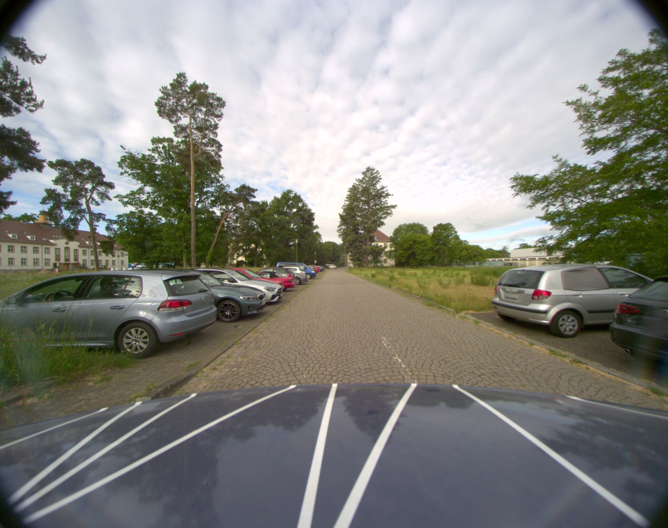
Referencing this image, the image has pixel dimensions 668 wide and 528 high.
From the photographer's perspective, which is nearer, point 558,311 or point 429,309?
point 558,311

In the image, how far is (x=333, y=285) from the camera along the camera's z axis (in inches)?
738

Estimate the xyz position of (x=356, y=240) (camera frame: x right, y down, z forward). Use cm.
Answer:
(610, -743, 6816)

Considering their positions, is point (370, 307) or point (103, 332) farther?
point (370, 307)

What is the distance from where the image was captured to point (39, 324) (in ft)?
11.6

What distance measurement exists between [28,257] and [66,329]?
116478 millimetres

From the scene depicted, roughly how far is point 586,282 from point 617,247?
512 centimetres

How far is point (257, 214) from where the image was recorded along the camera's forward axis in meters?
54.3

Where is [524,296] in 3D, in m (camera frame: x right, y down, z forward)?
(4.19, 0.67, 5.18)

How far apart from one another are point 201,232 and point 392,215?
161ft

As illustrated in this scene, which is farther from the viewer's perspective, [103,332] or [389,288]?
[389,288]

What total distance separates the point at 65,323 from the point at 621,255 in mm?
13092

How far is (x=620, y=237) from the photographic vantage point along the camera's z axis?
664 centimetres

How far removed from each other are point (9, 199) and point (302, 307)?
8.69 meters

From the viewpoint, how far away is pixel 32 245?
74.7 m

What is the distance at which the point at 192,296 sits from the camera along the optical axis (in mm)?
4993

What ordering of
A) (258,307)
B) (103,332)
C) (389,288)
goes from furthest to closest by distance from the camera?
(389,288)
(258,307)
(103,332)

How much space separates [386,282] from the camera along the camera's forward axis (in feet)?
60.4

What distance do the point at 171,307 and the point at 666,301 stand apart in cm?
782

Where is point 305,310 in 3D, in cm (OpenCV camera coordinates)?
(-113, 165, 879)

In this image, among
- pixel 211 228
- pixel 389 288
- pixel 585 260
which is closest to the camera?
pixel 585 260

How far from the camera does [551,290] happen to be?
4.86 m

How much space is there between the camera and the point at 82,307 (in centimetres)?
389
